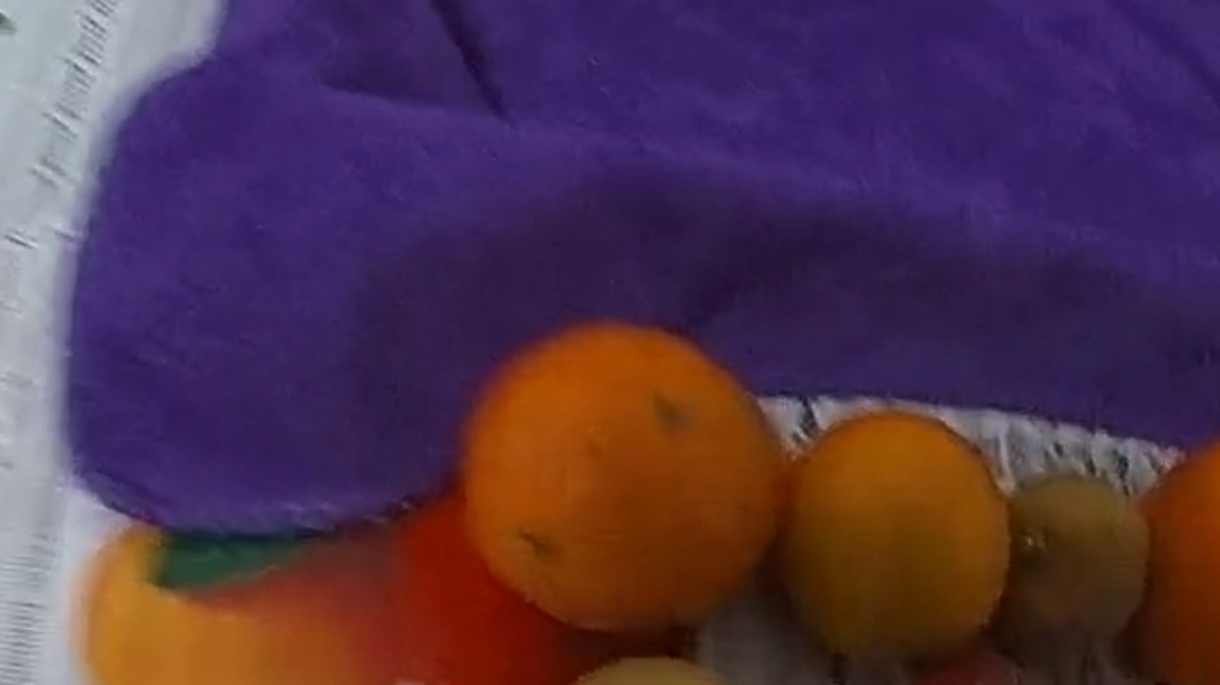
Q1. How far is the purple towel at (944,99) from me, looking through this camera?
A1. 22.6 centimetres.

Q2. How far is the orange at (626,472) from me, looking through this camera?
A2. 14.2 centimetres.

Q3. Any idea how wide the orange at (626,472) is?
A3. 4.0 centimetres.

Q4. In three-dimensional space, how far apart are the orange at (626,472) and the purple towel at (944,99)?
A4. 13.6 centimetres.

